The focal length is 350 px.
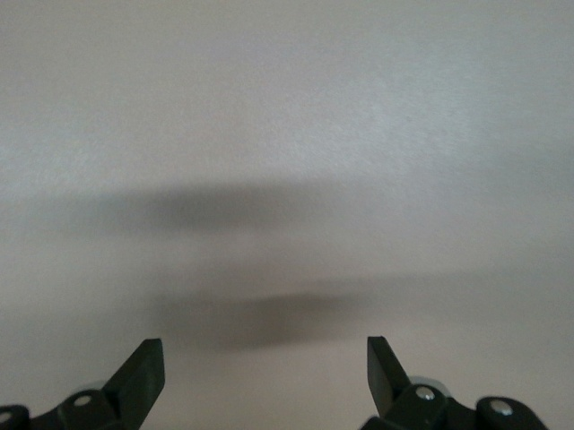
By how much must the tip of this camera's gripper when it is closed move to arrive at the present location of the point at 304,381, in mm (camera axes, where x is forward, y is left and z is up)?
(76, -21, -55)

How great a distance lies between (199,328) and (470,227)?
0.190 m

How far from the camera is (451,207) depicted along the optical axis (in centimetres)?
21.9

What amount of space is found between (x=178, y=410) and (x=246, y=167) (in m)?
0.177

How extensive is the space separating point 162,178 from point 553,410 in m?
0.304

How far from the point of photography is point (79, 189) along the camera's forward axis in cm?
22.3

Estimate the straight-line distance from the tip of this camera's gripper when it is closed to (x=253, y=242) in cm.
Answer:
7.7

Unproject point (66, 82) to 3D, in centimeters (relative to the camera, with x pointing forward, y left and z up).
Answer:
(21.6, 14.0, 8.4)

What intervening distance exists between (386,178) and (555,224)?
0.112 metres

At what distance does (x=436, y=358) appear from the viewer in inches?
9.15

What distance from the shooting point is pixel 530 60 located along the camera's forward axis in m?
0.202

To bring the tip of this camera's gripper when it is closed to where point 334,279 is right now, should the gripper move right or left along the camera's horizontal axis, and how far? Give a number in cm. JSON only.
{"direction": "right", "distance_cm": 4.0}

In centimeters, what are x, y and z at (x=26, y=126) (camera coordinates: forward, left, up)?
(22.0, 16.8, 5.7)

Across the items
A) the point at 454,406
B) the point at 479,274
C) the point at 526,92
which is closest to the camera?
the point at 454,406

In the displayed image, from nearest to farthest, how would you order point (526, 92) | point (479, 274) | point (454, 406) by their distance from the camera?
point (454, 406), point (526, 92), point (479, 274)

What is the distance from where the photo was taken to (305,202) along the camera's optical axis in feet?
0.727

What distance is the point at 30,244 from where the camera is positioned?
0.753 ft

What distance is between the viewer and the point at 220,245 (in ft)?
0.743

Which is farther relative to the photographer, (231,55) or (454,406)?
(231,55)

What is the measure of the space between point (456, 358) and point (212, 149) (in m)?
0.213

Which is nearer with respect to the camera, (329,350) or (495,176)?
(495,176)

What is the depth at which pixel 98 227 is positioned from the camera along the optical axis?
0.227 meters

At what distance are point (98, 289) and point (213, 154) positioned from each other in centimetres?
12.2

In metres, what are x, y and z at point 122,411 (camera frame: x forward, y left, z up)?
(0.112, 0.054, -0.064)

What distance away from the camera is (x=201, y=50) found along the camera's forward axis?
21.0 cm

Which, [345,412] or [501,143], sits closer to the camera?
[501,143]

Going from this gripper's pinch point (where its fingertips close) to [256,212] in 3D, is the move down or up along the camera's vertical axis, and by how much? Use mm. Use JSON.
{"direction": "up", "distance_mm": 62}
